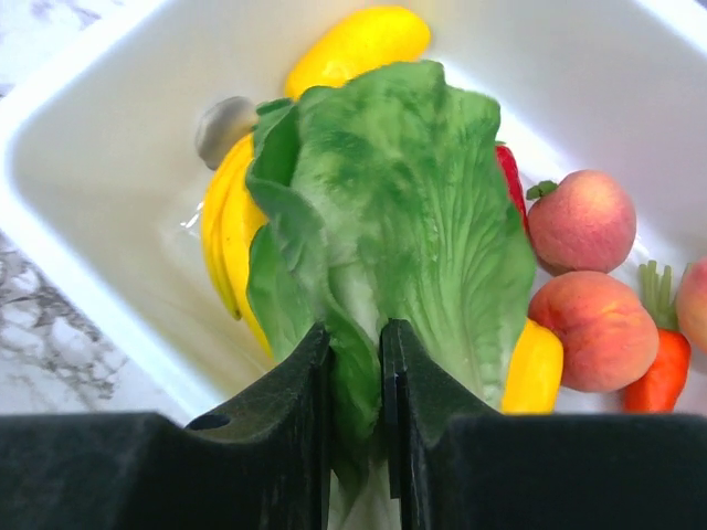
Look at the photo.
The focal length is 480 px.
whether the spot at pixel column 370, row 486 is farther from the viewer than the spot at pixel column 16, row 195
No.
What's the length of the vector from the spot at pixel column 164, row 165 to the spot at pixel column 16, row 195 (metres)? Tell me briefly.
About 0.107 meters, straight-line.
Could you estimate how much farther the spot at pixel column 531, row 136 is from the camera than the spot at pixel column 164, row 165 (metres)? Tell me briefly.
Around 0.054 meters, I think.
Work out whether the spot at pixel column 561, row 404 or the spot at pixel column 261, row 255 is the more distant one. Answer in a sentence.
The spot at pixel column 561, row 404 sits farther back.
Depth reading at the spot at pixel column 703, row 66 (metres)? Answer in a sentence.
That's 0.247 meters.
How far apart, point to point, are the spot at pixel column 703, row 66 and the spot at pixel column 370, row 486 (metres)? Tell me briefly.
~0.281 meters
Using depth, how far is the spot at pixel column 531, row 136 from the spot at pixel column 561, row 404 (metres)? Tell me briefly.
Straight line: 0.205 meters.
